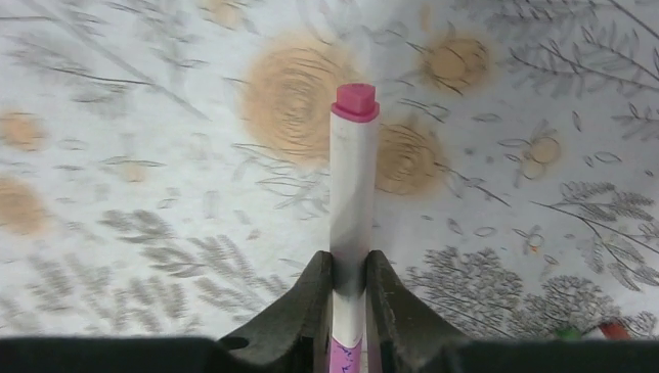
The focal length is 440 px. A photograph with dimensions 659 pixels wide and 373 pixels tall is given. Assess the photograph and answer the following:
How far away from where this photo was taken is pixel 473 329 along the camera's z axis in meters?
0.188

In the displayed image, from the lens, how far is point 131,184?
188 millimetres

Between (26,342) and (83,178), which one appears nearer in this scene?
(26,342)

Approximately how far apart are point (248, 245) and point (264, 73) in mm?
73

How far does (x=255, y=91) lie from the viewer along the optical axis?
164 millimetres

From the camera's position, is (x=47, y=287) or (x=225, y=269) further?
(x=47, y=287)

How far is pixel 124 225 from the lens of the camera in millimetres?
196

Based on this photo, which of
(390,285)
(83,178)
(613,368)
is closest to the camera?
(613,368)

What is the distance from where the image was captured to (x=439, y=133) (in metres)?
0.159

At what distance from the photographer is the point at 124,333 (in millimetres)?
222

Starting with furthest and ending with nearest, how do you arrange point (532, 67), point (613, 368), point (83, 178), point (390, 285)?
point (83, 178) > point (532, 67) > point (390, 285) > point (613, 368)

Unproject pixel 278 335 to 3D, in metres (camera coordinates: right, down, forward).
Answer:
(-0.009, 0.026, 0.077)

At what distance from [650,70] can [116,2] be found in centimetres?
18.2

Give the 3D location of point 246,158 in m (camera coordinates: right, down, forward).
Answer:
(-0.032, -0.011, 0.175)

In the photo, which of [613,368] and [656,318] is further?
[656,318]

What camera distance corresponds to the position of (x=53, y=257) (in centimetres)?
21.0

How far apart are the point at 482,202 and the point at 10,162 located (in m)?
0.196

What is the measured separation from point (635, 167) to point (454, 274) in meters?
0.077

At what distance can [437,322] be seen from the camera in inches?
3.31

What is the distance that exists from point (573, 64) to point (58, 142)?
197mm

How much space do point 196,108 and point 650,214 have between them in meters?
0.173

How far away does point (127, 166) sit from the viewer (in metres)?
0.185

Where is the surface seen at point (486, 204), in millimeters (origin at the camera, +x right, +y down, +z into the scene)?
(60, 7, 166)
